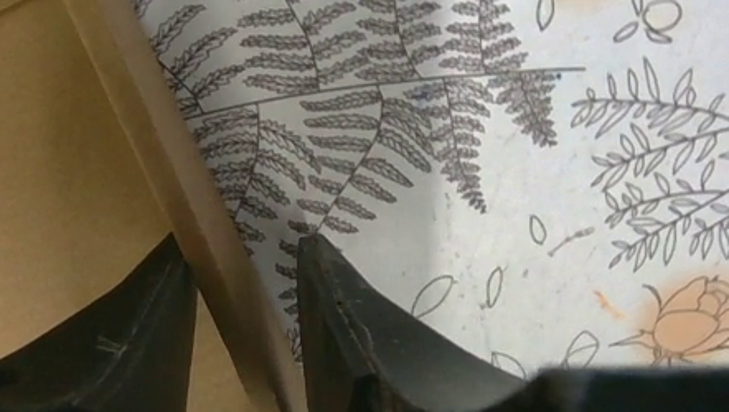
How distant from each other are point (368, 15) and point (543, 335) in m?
0.08

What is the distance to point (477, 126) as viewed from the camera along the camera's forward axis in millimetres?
151

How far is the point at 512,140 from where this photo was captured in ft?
0.50

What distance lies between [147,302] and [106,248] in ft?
0.18

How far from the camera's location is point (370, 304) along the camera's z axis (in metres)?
0.10

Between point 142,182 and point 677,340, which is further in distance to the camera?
point 677,340

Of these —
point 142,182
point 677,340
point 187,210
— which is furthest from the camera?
point 677,340

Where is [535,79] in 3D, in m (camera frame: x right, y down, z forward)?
(0.034, -0.026, 0.150)

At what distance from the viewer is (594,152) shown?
154mm

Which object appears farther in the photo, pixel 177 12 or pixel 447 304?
pixel 447 304

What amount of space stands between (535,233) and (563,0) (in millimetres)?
48

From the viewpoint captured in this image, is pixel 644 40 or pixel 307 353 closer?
pixel 307 353

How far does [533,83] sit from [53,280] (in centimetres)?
11.0

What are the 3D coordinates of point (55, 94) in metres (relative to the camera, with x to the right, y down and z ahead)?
(-0.064, -0.023, 0.140)

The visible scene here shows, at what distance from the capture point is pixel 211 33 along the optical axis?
142 mm

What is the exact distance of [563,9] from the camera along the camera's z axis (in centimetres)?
14.6

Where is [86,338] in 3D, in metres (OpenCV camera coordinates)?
(-0.034, 0.017, 0.085)

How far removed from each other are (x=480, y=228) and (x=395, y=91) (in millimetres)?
34

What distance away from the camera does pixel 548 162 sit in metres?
0.15

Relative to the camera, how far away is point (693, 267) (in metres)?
0.16

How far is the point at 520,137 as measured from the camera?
5.99 inches

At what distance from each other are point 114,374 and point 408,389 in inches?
1.20

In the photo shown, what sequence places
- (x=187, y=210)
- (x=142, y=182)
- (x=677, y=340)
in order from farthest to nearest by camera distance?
(x=677, y=340) → (x=142, y=182) → (x=187, y=210)
